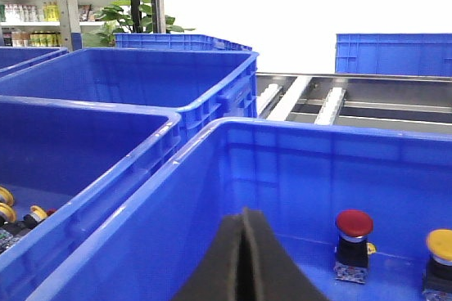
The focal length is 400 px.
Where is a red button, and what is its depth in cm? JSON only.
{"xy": [354, 223], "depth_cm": 42.6}
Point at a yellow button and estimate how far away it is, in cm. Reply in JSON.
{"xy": [447, 244], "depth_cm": 39.0}
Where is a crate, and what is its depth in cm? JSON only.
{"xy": [300, 172], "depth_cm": 47.9}
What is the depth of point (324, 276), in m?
0.463
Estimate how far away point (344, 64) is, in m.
1.442
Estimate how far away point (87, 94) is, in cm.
92.5
